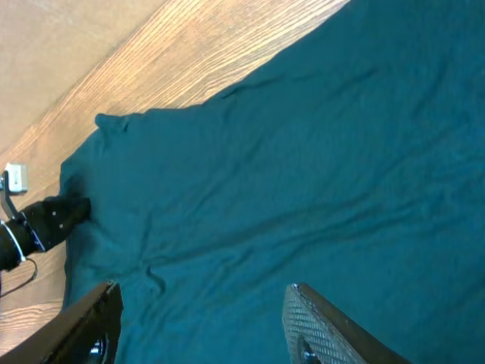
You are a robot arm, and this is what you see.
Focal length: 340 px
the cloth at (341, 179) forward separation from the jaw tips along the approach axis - 8 in
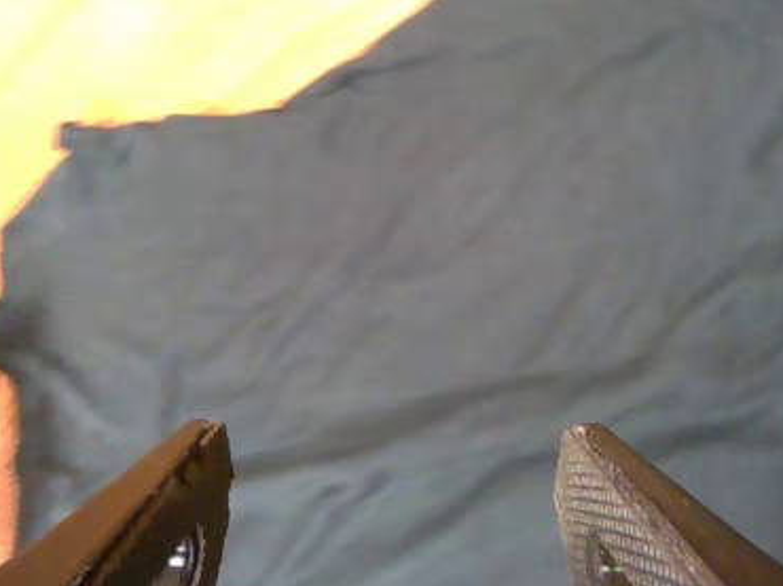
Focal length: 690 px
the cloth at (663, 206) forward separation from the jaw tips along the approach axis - 5 in
